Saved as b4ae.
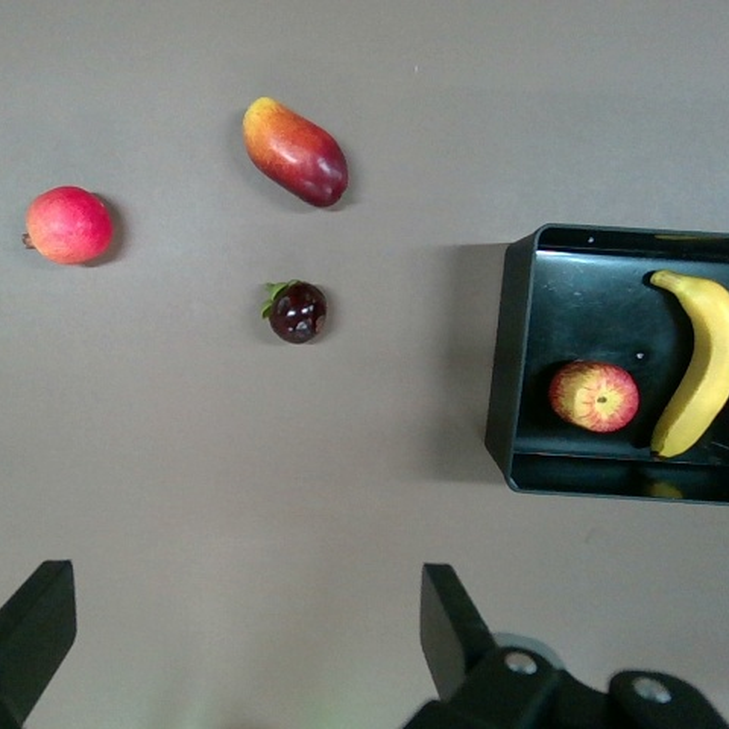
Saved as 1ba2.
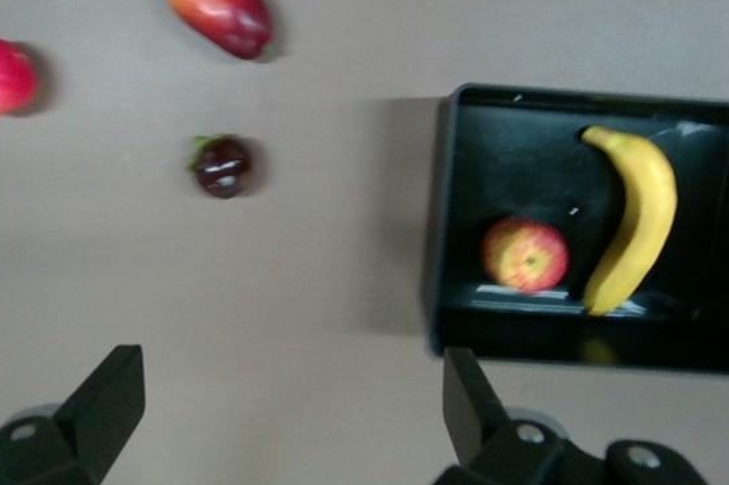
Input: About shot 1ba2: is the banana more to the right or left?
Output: right
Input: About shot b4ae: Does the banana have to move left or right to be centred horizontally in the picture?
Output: left
